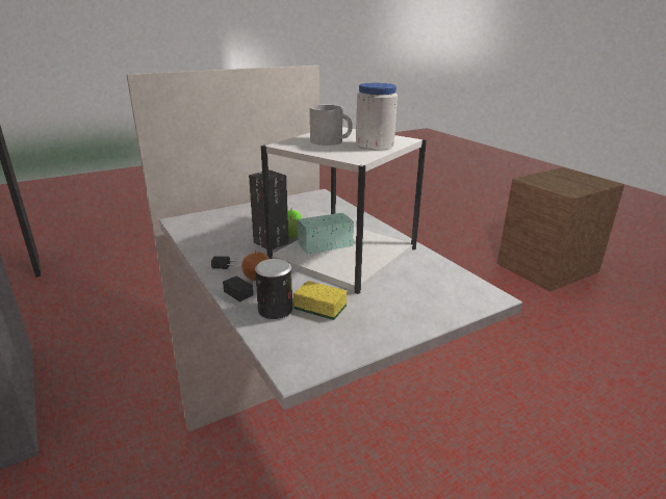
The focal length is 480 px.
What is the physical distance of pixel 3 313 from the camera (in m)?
1.85

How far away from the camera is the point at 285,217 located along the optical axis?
1.29 meters

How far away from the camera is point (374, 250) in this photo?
1.27 meters

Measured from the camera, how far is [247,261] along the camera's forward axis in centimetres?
111.4

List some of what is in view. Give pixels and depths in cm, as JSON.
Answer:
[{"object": "can", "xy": [274, 289], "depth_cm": 96.2}, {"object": "box", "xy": [237, 288], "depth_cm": 105.7}, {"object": "jar", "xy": [376, 115], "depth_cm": 104.2}]

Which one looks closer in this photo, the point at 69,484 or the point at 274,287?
the point at 274,287

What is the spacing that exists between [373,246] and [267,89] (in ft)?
2.18

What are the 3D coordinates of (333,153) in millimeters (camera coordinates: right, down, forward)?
(1, -212, 1057)

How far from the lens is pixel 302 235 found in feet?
4.09

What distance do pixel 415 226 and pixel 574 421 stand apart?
52.63 inches

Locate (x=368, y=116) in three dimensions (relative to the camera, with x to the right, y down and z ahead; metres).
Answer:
(0.078, -0.290, 1.047)

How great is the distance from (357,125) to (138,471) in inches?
59.47

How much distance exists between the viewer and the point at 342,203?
1.62 meters

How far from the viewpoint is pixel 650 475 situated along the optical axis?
1.77 metres

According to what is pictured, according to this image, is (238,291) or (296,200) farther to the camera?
(296,200)

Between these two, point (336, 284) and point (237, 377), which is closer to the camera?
point (336, 284)

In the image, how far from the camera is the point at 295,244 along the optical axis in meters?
1.29

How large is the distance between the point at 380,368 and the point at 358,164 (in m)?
0.41
